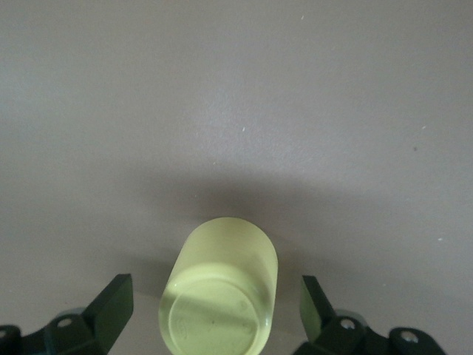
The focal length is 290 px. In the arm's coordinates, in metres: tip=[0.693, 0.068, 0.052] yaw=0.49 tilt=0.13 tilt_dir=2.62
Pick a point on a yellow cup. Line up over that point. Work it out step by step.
Yellow cup: at (217, 303)
Where the gripper would land: (219, 282)
Offset right in the image: about 0.004 m
Offset up in the image: about 0.000 m
Image right, in the arm's axes = (cos(yaw), sin(yaw)) = (cos(0.49), sin(0.49)) = (0.882, 0.471)
Image up, in the arm's axes = (-sin(yaw), cos(yaw)) = (-0.471, 0.882)
Move = offset right * image right + offset up * image up = 0.004 * (0.882, 0.471) + 0.000 * (-0.471, 0.882) = (0.004, 0.002) m
Goal = tip + move = (0.693, 0.068) + (0.004, 0.002) = (0.697, 0.070) m
Length of the move = sqrt(0.004^2 + 0.002^2) = 0.004 m
Lined up to begin with (within 0.02 m)? 0.004 < 0.02, so yes
